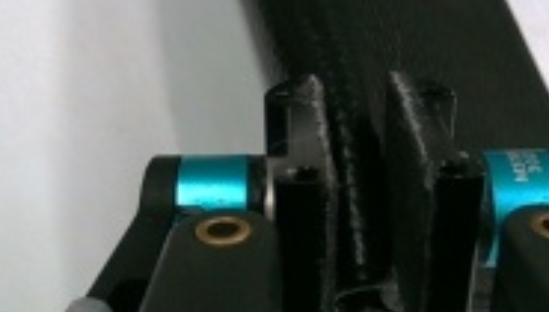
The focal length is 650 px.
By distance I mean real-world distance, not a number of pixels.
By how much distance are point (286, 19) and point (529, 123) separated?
0.055 metres

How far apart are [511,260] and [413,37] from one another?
0.074m

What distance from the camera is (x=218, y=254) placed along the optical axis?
72 mm

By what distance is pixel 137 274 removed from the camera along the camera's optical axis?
0.264 ft

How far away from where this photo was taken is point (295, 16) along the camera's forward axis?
133 millimetres

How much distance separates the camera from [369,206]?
10.4 cm

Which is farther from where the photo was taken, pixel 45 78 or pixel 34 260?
pixel 45 78

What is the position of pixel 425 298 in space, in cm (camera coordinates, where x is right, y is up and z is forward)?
(2.1, -2.0, 8.9)

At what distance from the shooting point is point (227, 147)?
6.66 inches

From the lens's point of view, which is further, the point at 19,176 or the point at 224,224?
the point at 19,176

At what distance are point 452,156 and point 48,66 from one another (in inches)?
5.01

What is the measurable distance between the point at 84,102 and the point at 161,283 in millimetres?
114

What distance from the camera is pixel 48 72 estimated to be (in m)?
0.176

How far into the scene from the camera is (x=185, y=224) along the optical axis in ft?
0.256

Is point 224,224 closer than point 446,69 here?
Yes

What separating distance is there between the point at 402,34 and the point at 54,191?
0.290ft

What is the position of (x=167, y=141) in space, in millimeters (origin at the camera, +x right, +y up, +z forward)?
(-27, 4, 168)

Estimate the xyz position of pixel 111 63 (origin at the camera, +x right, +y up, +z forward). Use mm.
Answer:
(-45, 25, 180)

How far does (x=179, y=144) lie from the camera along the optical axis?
0.551ft

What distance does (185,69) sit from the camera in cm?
18.3

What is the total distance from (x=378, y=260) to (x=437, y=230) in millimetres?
18

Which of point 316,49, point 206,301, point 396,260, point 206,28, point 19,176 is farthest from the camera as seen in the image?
point 206,28

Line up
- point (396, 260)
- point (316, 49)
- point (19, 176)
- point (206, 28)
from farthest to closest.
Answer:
1. point (206, 28)
2. point (19, 176)
3. point (316, 49)
4. point (396, 260)
